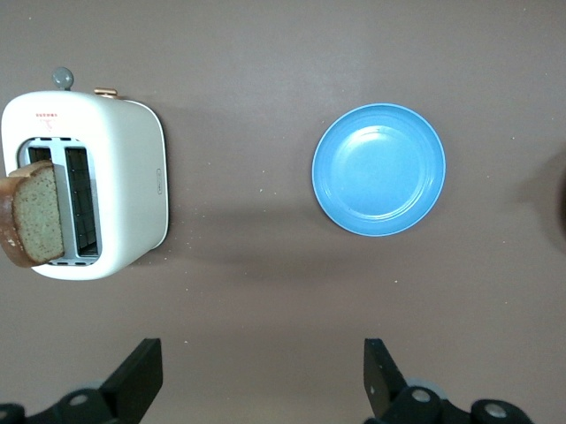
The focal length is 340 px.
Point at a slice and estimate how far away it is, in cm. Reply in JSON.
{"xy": [30, 218], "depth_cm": 35.2}
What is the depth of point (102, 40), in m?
0.505
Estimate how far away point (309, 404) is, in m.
0.628
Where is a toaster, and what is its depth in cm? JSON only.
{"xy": [103, 140], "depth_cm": 37.8}
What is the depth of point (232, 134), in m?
0.530
